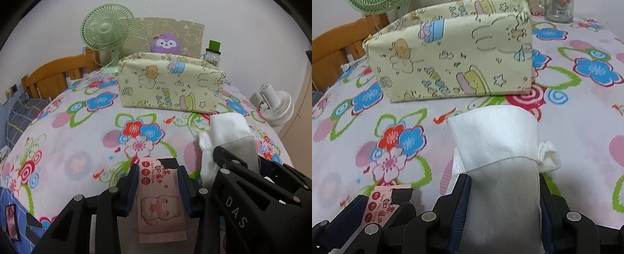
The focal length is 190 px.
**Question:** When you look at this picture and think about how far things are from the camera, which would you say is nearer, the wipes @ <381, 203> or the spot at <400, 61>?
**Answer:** That would be the wipes @ <381, 203>.

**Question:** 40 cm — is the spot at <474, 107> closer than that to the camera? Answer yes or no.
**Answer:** yes

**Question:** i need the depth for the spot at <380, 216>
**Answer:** The spot at <380, 216> sits about 12.7 cm away.

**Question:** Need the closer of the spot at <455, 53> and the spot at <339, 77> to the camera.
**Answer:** That's the spot at <455, 53>.

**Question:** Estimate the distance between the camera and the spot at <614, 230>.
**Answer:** That's 5.8 cm.

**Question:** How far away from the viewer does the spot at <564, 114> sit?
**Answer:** It's about 18.6 cm away.

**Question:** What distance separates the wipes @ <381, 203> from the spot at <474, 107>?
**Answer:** Roughly 14.4 cm.

